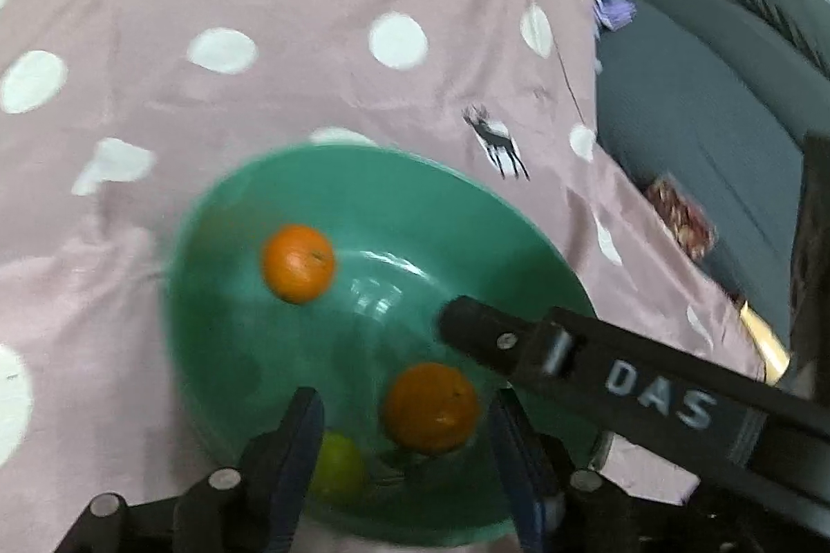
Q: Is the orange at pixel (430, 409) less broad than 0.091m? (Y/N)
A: Y
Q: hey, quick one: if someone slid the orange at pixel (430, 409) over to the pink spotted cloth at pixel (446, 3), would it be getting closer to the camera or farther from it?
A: farther
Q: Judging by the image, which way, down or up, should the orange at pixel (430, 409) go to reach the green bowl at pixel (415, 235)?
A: up
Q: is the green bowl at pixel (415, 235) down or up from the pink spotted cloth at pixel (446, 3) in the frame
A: down
